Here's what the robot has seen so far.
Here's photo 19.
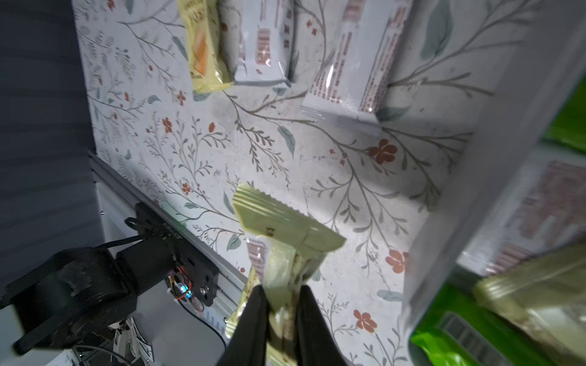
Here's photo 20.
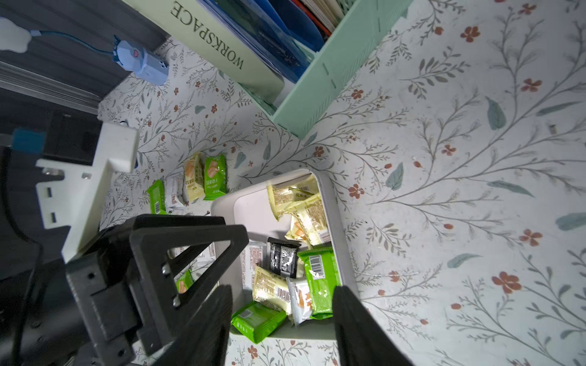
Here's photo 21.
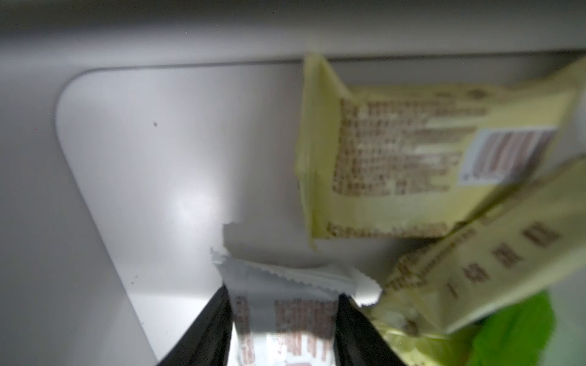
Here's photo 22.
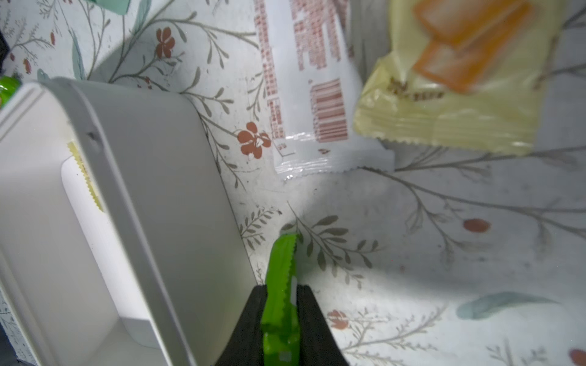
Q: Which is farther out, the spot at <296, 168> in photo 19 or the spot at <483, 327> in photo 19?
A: The spot at <296, 168> in photo 19
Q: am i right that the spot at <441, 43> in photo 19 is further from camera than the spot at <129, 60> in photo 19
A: No
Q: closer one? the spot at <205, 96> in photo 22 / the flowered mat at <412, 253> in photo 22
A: The flowered mat at <412, 253> in photo 22
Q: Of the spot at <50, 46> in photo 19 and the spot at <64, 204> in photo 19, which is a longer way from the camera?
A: The spot at <64, 204> in photo 19
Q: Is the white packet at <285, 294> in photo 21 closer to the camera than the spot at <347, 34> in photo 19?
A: Yes
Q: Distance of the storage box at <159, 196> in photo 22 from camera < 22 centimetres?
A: Yes
